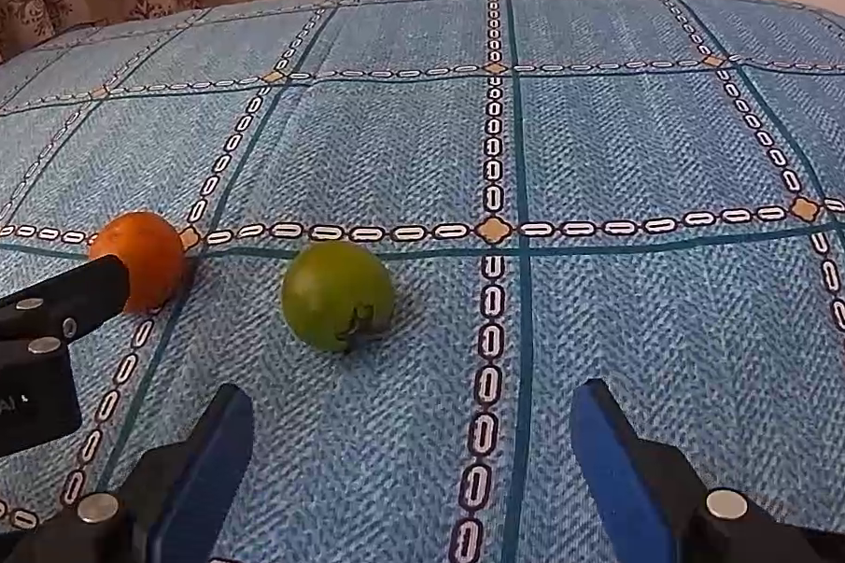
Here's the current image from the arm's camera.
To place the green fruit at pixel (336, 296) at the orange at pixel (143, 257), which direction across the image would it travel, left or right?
left
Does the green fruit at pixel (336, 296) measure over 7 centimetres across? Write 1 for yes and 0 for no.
0
